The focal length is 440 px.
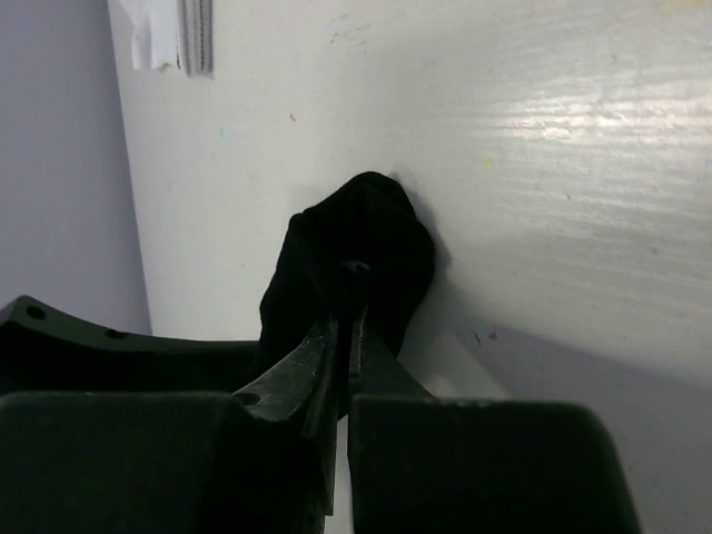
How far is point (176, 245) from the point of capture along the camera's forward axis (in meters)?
0.456

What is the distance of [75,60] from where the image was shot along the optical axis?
0.591m

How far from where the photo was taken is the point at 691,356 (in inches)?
3.68

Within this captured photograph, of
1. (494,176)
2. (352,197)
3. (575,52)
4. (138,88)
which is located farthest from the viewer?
(138,88)

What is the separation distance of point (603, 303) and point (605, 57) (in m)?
0.057

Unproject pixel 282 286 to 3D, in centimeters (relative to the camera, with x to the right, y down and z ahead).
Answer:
(-3.2, 0.8, 16.7)

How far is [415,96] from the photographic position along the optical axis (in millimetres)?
148

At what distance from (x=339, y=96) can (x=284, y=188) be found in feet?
0.230

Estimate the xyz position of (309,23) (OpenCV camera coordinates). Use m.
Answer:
(-0.025, -0.107, 0.193)

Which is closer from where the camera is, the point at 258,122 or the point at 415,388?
the point at 415,388

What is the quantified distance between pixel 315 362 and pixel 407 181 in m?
0.085

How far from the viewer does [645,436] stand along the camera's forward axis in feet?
0.340

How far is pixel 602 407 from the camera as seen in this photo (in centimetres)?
11.1

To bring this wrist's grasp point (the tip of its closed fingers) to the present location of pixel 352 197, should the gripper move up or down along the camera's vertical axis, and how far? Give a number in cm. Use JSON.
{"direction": "up", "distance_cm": 4.3}

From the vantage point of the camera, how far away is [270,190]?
0.251m

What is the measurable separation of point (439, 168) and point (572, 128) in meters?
0.046

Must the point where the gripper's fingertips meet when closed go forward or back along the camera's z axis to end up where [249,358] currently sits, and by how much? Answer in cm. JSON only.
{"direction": "forward", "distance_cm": 6.2}

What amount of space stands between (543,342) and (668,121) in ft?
0.204

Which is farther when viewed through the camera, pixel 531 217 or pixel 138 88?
pixel 138 88

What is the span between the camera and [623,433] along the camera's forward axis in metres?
0.108

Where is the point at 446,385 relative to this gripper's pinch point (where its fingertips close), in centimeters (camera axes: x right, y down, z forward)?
(3.5, 2.5, 0.8)

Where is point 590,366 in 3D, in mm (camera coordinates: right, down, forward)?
(58, 26, 112)

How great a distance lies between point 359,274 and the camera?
153 millimetres

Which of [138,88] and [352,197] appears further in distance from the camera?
[138,88]

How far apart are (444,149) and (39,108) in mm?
658

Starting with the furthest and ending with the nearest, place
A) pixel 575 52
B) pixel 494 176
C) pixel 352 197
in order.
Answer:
pixel 352 197 > pixel 494 176 > pixel 575 52

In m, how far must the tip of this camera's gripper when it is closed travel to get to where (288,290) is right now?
0.030
